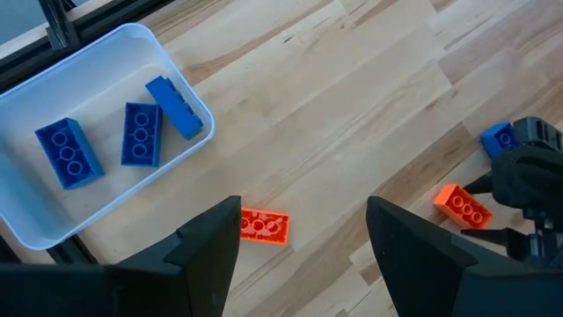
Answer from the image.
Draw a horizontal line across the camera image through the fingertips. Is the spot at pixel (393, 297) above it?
No.
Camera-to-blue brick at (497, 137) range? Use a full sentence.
From the viewpoint of this photo, the blue brick at (497, 137) is 36.1cm away.
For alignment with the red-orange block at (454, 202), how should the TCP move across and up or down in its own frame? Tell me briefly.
Move 19.8cm to the right and 10.9cm down.
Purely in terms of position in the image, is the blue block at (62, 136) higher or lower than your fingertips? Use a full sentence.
The blue block at (62, 136) is higher in the image.
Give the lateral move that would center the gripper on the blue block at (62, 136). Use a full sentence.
The side offset from the fingertips to the blue block at (62, 136) works out to 23.0cm to the left.
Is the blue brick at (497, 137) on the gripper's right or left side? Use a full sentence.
To line up with the blue brick at (497, 137), the gripper must shift right.
